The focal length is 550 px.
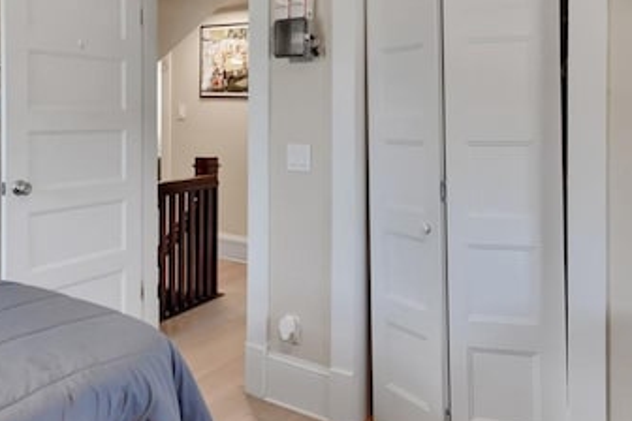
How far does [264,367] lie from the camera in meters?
2.65

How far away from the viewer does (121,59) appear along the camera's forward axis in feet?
9.02

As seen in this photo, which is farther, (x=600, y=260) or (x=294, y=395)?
(x=294, y=395)

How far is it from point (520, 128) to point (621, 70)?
347mm

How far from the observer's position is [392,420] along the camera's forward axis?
7.73 feet

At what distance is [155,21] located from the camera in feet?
9.64

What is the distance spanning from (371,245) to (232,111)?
3035 mm

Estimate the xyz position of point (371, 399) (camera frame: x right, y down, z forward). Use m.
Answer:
(0.23, 0.80, 2.49)

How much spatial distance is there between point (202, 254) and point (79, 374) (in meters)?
2.83

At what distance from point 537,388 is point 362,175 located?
997mm

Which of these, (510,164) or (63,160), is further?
(63,160)

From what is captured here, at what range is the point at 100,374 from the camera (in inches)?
48.9

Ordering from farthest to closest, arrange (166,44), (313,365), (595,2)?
(166,44) → (313,365) → (595,2)

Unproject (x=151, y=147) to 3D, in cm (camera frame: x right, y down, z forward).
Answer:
(-92, -36, 299)

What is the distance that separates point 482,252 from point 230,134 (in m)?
3.44

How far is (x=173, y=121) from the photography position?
5.40m

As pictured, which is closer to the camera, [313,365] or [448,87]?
[448,87]

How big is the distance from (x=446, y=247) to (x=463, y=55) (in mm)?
701

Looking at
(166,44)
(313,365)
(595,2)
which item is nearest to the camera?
(595,2)

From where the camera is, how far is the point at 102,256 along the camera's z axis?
2.78 meters

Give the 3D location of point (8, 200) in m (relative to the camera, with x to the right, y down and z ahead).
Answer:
(-1.35, -0.05, 2.35)

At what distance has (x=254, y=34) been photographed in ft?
8.07

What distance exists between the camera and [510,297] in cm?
202
